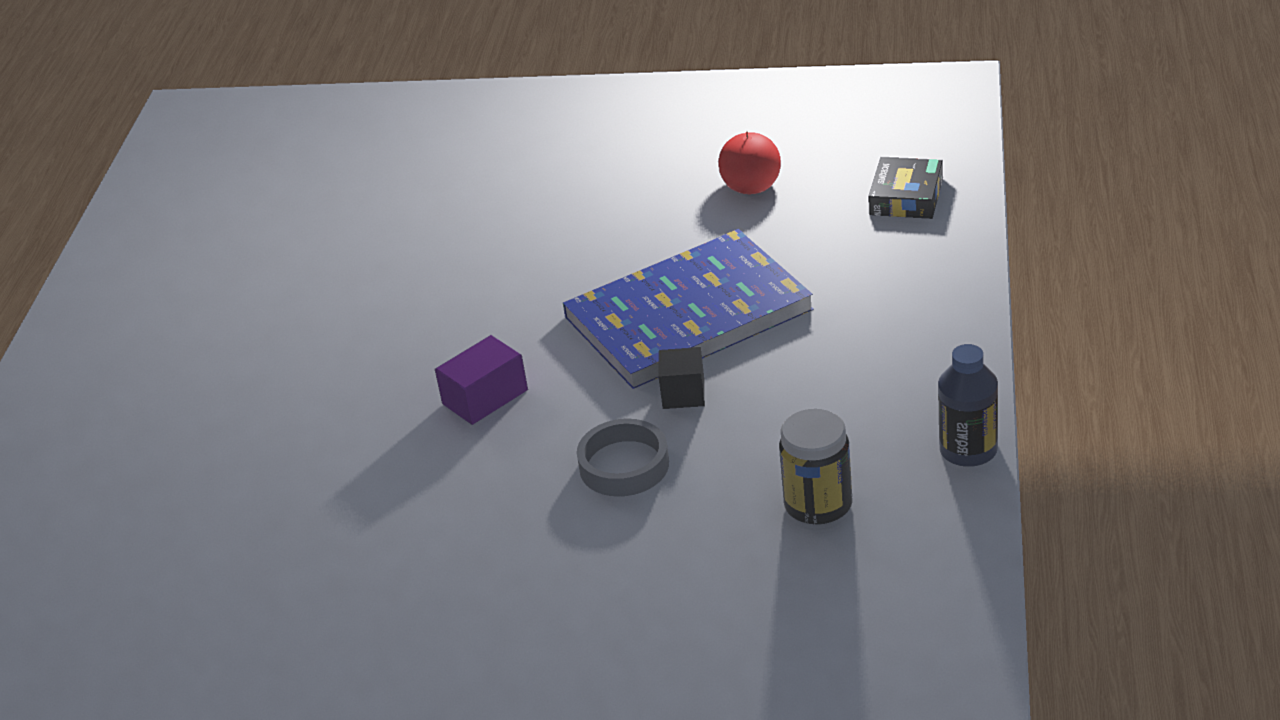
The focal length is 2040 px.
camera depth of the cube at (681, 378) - 2.11 m
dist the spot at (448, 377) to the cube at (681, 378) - 0.24 m
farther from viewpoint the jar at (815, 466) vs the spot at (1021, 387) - the spot at (1021, 387)
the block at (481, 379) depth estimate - 2.13 m
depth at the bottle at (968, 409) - 1.97 m
